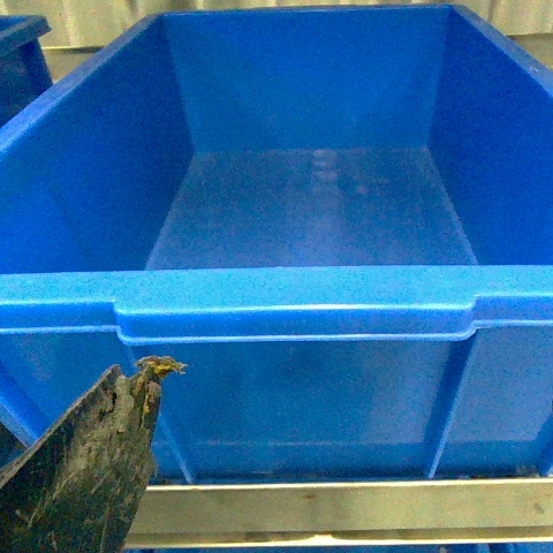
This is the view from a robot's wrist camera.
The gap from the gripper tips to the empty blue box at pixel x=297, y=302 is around 51 mm.
